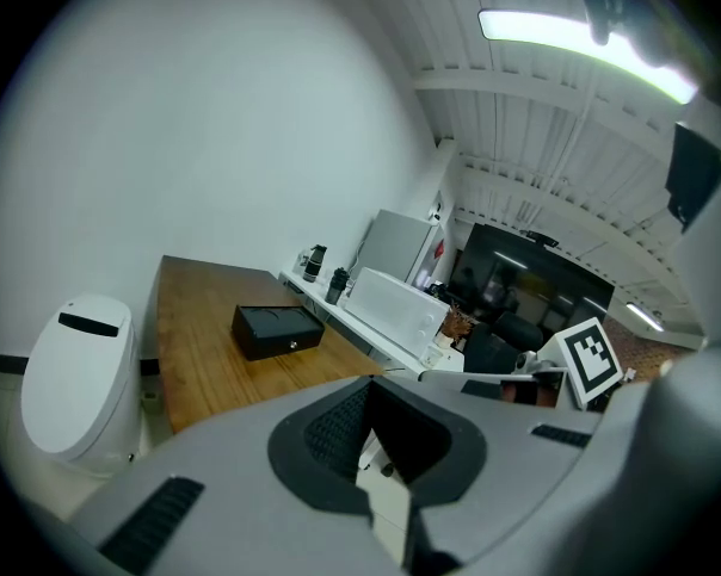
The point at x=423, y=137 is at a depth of 1.552 m.
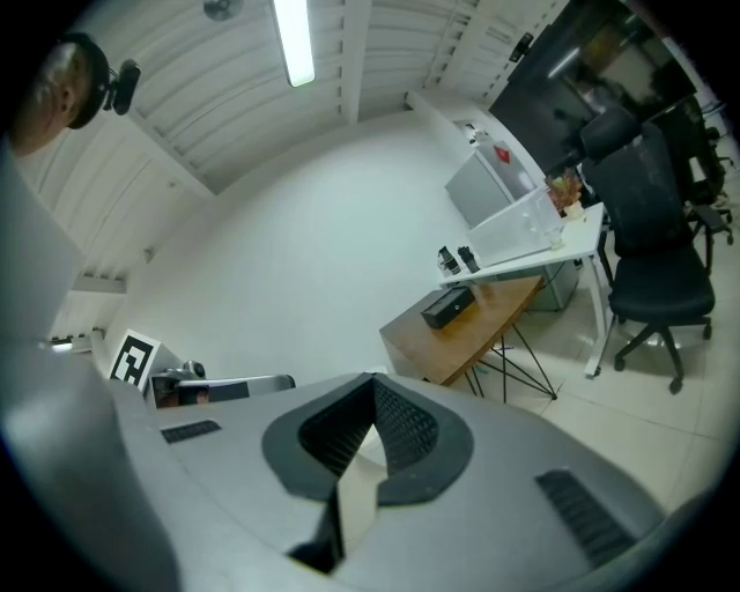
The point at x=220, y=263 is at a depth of 1.272 m.
